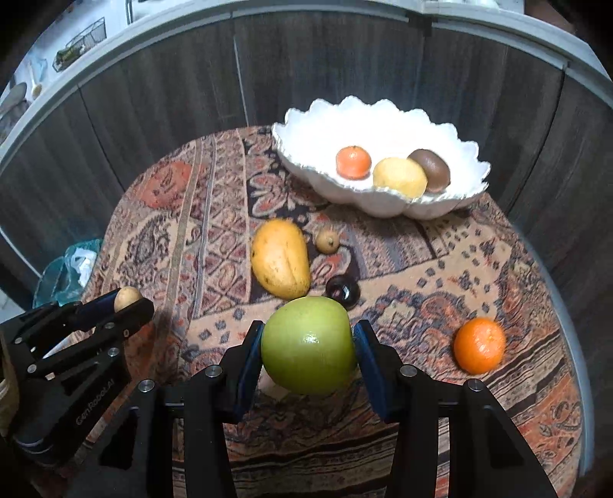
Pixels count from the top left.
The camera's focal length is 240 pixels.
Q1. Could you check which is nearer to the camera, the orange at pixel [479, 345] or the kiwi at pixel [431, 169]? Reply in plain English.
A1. the orange

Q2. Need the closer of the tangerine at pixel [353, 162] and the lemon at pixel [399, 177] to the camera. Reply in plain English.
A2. the lemon

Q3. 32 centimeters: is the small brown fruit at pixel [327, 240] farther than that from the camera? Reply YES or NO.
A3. NO

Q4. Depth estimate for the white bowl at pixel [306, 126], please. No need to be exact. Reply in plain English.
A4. Looks like 31 centimeters.

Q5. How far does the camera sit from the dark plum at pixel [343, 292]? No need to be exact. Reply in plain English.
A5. It's 18 centimeters away.

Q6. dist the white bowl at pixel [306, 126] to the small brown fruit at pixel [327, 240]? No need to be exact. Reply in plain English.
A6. About 21 centimeters apart.

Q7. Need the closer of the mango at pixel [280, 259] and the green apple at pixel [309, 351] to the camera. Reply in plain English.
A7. It looks like the green apple is nearer.

